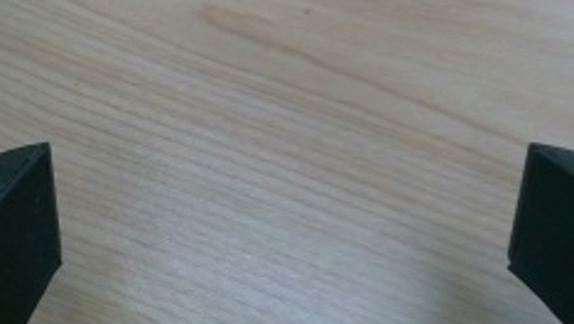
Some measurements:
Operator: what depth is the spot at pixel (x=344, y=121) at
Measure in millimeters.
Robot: 133 mm, roughly.
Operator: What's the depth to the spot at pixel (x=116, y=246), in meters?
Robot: Estimated at 0.118 m.
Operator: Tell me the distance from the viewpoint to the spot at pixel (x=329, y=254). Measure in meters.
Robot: The depth is 0.120 m.
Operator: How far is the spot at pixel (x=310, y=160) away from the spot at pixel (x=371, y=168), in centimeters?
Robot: Roughly 1.4 cm in a straight line.
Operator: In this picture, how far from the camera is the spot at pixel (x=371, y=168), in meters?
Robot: 0.128 m or so.
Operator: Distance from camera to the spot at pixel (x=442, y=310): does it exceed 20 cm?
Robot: no
